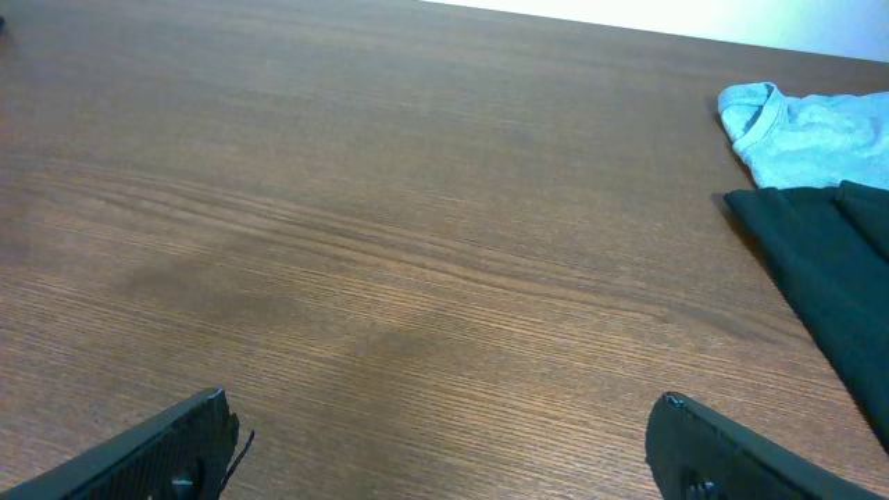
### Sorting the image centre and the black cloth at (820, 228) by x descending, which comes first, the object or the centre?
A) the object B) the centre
A) the object

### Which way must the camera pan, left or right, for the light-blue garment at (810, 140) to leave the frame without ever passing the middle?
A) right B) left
B) left

